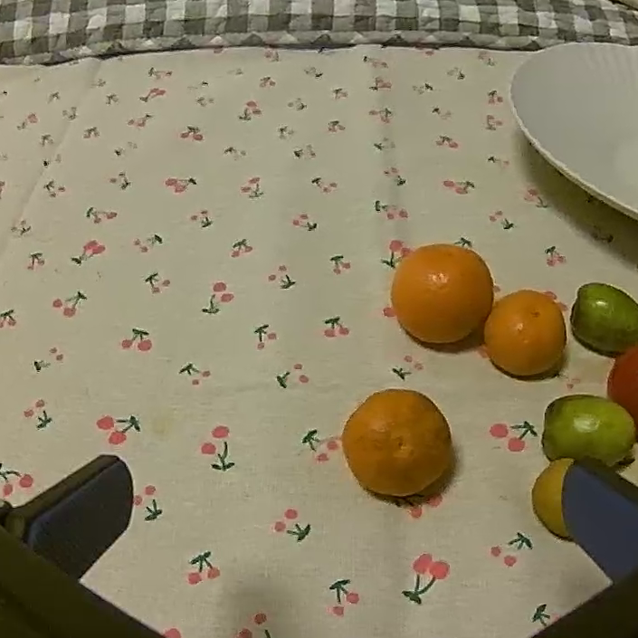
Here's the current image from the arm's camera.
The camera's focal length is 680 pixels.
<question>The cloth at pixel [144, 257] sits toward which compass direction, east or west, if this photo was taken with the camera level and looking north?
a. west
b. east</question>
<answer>a</answer>
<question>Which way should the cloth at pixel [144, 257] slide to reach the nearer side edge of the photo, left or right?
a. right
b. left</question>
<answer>b</answer>
